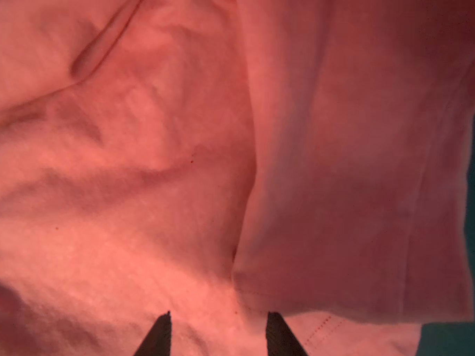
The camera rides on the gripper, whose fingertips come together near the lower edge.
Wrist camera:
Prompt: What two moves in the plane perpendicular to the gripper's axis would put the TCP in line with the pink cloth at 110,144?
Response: left 0.050 metres; up 0.057 metres

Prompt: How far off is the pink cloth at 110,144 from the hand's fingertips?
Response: 0.092 metres

